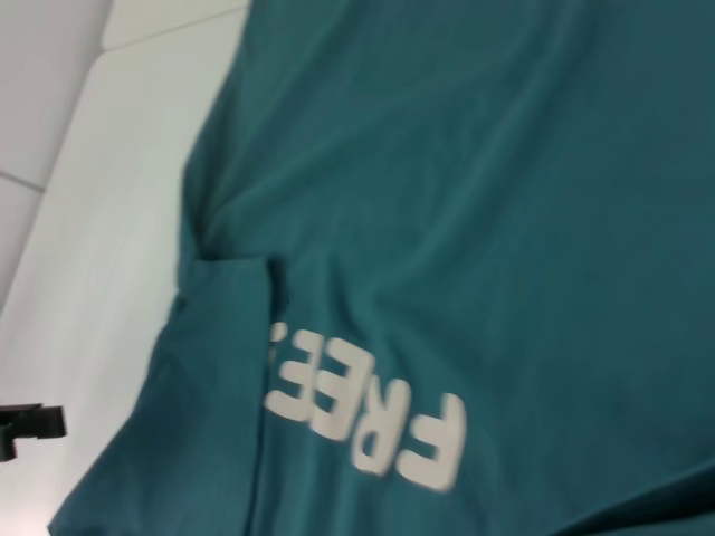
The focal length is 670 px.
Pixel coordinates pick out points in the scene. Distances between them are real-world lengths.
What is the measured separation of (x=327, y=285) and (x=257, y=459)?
0.12m

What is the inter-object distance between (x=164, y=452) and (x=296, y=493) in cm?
13.4

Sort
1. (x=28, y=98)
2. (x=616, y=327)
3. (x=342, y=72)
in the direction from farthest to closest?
(x=28, y=98), (x=342, y=72), (x=616, y=327)

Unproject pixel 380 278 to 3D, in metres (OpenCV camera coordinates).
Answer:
(0.010, 0.004, 0.392)

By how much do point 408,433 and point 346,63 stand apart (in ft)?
0.90

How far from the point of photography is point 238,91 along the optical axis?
0.57 m

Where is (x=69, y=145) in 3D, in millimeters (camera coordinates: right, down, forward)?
(-352, -151, 819)

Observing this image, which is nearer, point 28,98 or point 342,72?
point 342,72

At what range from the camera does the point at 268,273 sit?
46.5 cm

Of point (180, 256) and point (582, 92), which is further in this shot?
point (180, 256)

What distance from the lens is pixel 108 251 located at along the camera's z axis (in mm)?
666

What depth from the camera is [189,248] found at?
521mm

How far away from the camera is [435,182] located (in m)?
0.39

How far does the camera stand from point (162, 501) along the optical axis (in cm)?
46.1

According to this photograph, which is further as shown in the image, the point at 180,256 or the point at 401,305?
the point at 180,256

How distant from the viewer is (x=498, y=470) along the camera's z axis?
1.012 feet

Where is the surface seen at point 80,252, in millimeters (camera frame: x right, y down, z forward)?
(-293, -19, 708)

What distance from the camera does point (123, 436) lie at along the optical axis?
48.7 centimetres

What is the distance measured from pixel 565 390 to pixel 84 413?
45.7 centimetres

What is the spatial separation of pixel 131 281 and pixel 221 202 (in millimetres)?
148

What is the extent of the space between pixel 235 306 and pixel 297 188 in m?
0.09

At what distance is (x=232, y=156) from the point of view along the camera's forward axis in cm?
54.2

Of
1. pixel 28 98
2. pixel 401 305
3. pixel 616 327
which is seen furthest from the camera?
pixel 28 98
